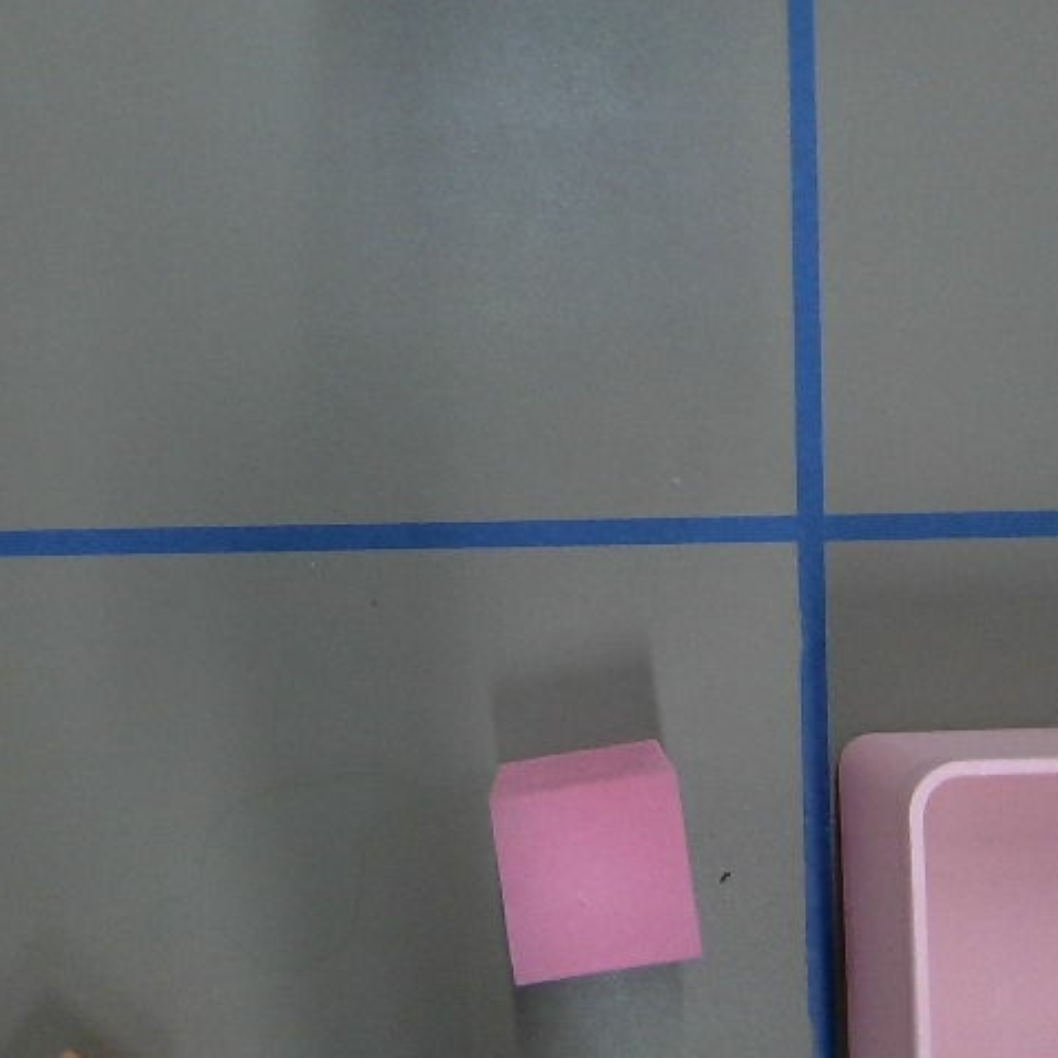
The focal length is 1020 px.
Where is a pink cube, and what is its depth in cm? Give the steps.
Position in the image: (592, 835)
Opposite edges: (577, 753), (609, 970)
Apparent span = √((609 − 577)² + (970 − 753)²) = 219 px
Real span ≈ 7.3 cm
Distance from the camera = focal length × real span / apparent span = 1020 × 7.3 / 219 = 34.0 cm
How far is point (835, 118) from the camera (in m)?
0.389
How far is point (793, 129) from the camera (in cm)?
39.0
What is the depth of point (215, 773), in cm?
38.6
